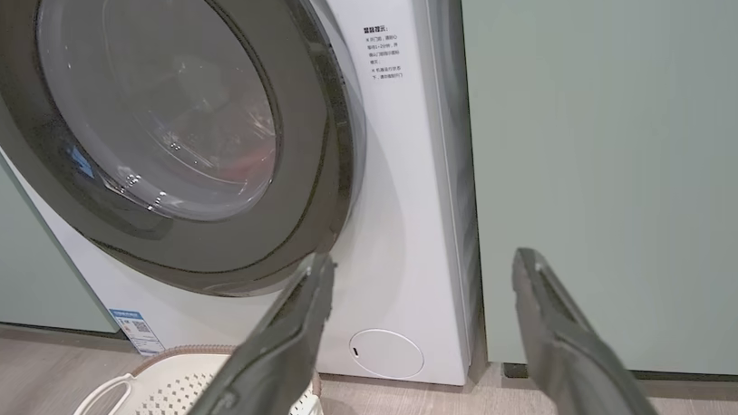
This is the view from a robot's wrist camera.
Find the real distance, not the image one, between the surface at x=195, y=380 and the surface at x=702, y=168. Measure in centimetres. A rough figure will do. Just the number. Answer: 71
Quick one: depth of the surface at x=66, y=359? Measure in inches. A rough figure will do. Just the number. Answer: 38
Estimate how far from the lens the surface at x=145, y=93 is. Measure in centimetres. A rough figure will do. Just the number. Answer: 55
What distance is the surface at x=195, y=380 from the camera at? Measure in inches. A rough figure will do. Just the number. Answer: 27
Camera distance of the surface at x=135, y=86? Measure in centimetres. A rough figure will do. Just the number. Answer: 55
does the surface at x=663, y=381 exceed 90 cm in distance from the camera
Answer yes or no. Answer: no
